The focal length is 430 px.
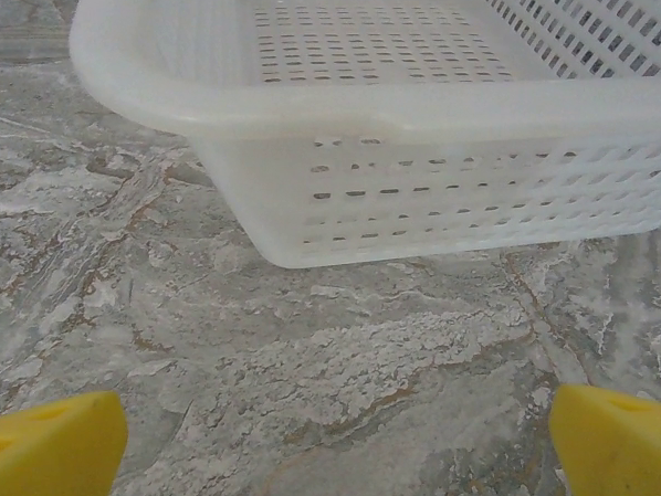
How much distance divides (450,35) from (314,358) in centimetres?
28.9

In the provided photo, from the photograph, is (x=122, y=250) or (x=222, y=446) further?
(x=122, y=250)

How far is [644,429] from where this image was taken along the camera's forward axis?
0.069 meters

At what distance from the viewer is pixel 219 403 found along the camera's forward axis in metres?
0.148

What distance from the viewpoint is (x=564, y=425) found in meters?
0.090

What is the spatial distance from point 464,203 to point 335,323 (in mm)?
67

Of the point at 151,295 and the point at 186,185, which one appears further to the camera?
the point at 186,185

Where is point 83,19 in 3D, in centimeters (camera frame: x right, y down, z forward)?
(-5.5, -5.1, 9.5)

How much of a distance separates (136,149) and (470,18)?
0.957 ft

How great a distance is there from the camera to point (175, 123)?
3.17 inches

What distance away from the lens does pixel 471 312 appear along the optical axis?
17.8 centimetres

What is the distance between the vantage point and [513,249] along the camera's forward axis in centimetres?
20.2

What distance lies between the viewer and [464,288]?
0.186 m

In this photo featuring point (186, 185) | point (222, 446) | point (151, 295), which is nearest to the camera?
point (222, 446)

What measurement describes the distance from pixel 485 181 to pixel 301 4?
291mm

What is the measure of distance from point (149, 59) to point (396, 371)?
12.7 centimetres

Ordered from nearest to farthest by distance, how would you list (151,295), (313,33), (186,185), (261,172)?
(261,172)
(151,295)
(186,185)
(313,33)

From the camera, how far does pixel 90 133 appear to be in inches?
9.22

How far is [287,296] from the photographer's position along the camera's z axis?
17.8cm

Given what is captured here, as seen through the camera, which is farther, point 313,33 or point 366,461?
point 313,33

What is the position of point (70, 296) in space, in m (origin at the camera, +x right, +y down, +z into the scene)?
(-0.103, 0.019, 0.171)

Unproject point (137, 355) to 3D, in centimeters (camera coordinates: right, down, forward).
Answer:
(-7.0, 3.9, 15.7)

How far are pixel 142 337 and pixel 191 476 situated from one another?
0.054 m
